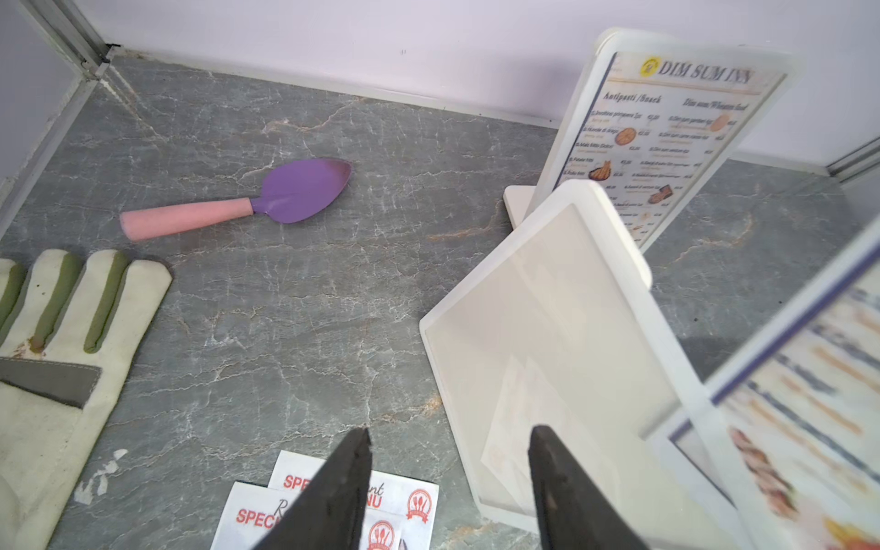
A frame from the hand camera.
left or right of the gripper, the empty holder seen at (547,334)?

right

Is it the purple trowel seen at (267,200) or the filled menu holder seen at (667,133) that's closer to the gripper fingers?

filled menu holder

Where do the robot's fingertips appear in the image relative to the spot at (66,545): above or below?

above

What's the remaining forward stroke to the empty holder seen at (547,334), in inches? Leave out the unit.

3.2

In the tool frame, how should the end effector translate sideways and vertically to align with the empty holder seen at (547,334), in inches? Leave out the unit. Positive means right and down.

[2.3, 0.9]

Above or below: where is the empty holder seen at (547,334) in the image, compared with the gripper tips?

above

